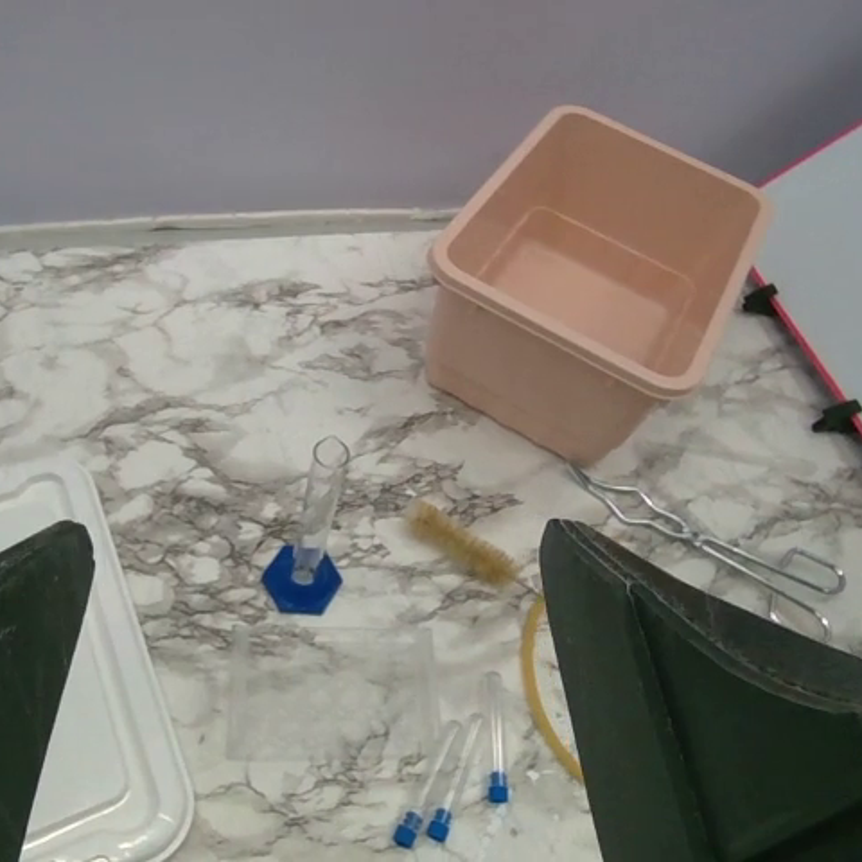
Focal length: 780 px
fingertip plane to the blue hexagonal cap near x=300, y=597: 18.8 cm
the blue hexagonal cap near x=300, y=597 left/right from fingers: Left 3.1 cm
